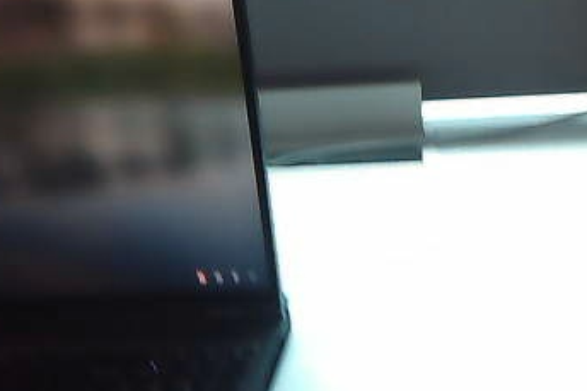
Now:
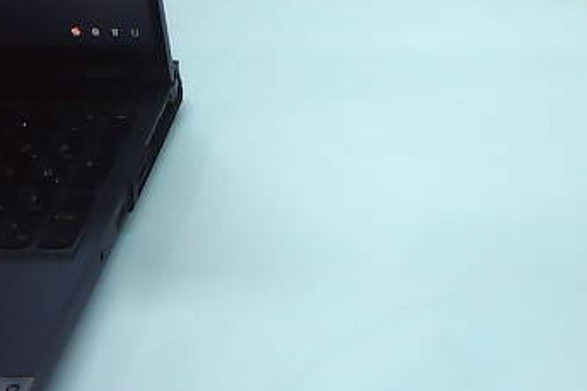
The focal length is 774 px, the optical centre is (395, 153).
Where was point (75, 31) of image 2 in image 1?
[201, 278]
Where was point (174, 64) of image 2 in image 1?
[285, 300]
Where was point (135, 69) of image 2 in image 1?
[250, 307]
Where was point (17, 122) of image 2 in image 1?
[148, 363]
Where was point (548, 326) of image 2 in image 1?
out of view
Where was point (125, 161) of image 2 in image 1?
out of view
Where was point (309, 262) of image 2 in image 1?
out of view
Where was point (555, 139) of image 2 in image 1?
out of view
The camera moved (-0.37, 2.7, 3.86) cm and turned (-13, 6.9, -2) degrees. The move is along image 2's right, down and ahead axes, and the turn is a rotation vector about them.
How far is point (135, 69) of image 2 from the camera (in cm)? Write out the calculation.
In image 1: (250, 307)
Lens distortion: small
Without the rotation = (250, 307) rotated by (13, -6.9, 2) degrees = (152, 124)
Shift in y = 124 − 69 = 55 px
Pixels from centre = 124 − 153 = -29 px
Depth = (focal length × move down − pixels from centre × move ahead) / shift = (774 × 2.7 − (-29) × 3.86) / 55 = (2089.8 − (-111.94)) / 55 = 2201.74 / 55 = 40.0 cm
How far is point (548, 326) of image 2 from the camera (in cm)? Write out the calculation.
In image 1: out of view, so can't triangulate
Depth ≈ 29.6 cm
